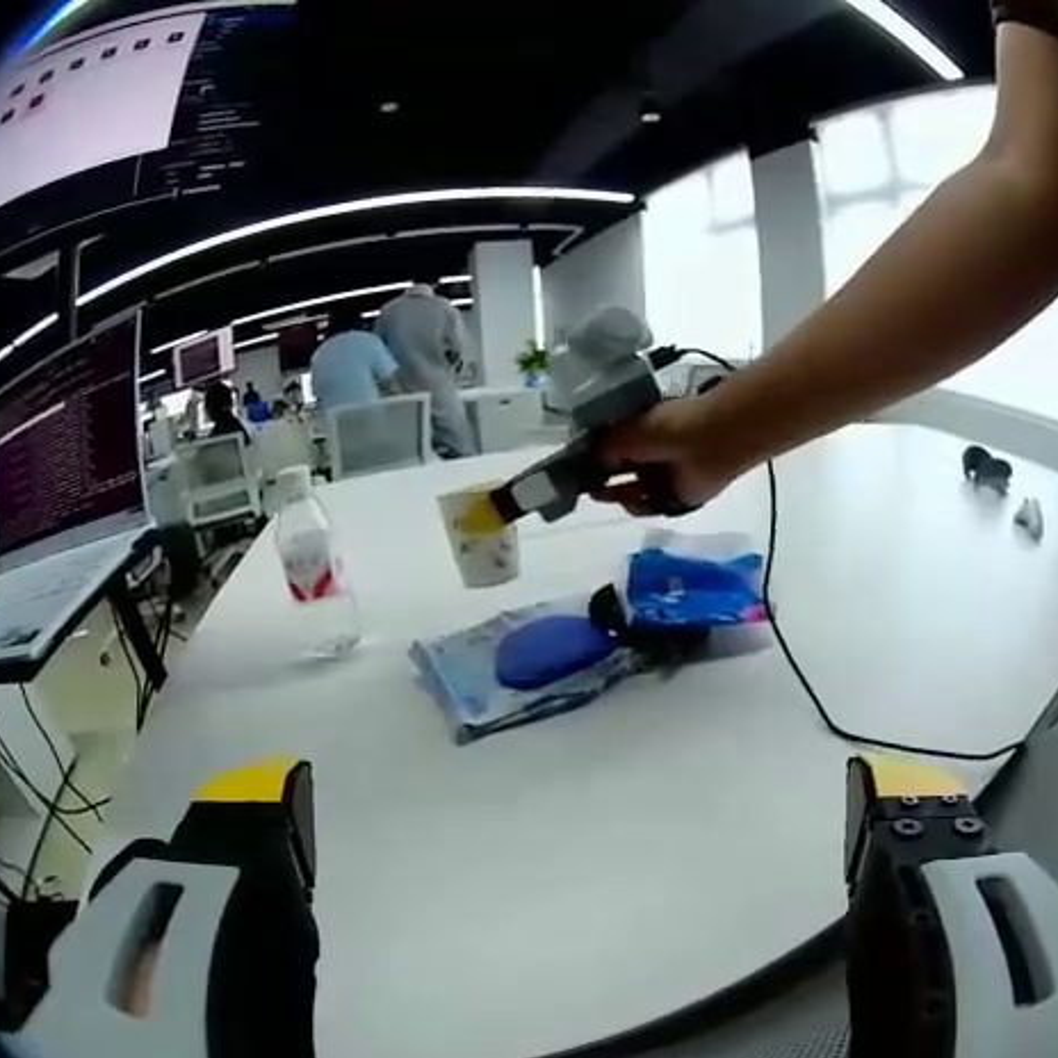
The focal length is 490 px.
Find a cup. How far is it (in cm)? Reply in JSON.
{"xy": [484, 557], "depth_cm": 38.5}
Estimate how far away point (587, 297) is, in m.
5.27
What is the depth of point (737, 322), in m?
3.27
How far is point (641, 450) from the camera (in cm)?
30.0
